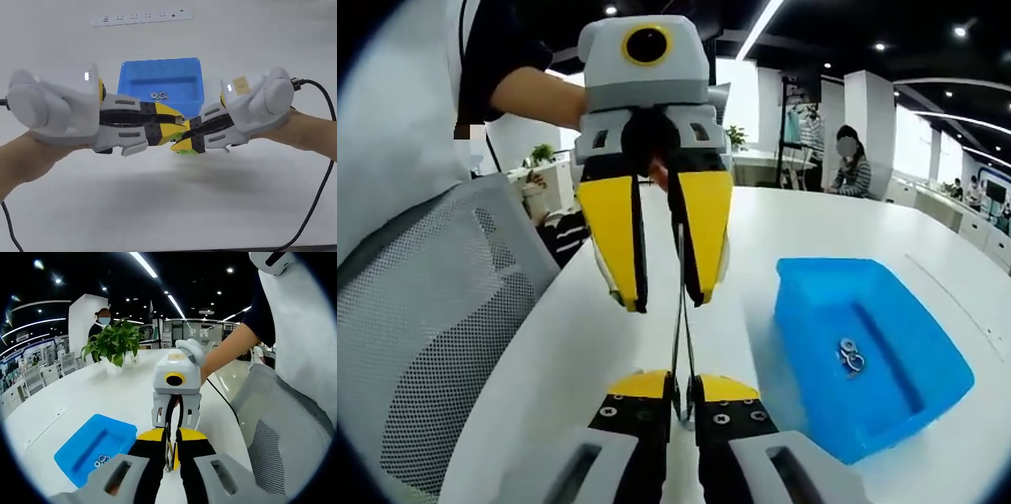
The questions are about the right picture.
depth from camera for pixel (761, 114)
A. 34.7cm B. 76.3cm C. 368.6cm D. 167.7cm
C
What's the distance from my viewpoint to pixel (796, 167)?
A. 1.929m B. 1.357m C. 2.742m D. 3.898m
A
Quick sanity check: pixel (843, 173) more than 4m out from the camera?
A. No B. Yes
A
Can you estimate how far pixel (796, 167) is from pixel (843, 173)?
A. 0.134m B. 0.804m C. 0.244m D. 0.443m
D
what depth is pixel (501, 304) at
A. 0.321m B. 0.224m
B
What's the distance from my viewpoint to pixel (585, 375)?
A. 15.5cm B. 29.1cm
A
